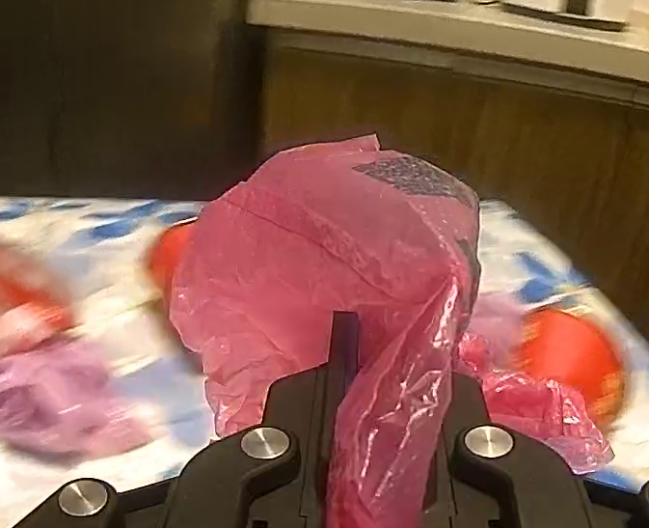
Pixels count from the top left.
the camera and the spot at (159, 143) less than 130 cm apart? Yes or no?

yes

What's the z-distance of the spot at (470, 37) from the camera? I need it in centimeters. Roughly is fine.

84

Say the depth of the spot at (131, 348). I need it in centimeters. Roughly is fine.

35

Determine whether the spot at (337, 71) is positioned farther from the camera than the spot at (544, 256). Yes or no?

yes

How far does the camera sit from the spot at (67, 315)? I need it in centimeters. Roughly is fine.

30

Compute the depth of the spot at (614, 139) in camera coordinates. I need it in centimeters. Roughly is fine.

85

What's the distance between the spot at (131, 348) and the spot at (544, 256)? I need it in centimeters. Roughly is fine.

37

